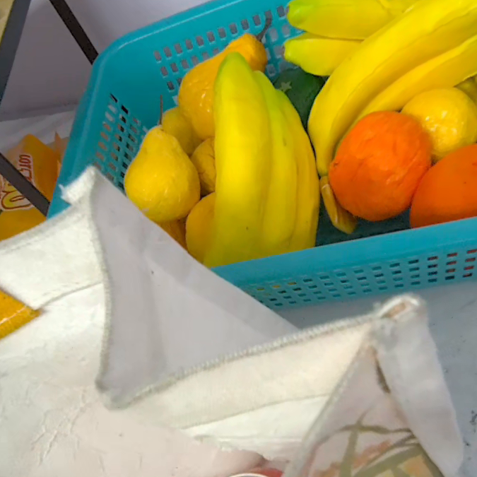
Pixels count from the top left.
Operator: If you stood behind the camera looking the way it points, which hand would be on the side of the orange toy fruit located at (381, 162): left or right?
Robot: Right.
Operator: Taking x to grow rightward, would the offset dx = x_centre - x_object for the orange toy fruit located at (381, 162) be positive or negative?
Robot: Negative.
